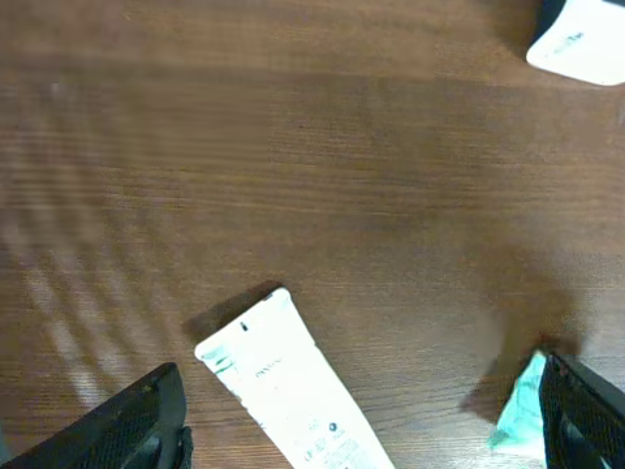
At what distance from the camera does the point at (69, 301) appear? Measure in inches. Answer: 12.4 inches
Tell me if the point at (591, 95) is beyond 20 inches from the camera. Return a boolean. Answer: False
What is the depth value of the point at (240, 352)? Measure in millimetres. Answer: 299 millimetres
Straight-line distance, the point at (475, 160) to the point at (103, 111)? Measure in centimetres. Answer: 27.6 centimetres
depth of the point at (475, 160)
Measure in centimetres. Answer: 32.2 centimetres
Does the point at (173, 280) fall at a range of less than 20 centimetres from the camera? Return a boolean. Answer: False
